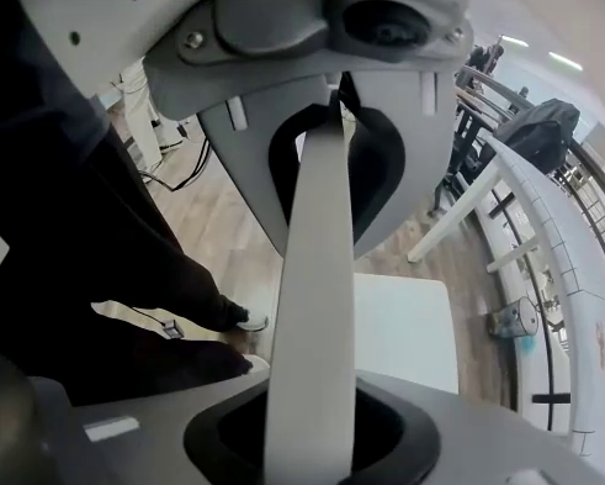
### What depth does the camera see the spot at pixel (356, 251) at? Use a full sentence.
The spot at pixel (356, 251) is at a depth of 10.3 cm.

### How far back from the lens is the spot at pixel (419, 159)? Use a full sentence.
The range from the camera to the spot at pixel (419, 159) is 6.3 cm.

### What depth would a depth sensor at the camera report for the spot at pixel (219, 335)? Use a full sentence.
The depth at the spot at pixel (219, 335) is 75.9 cm.

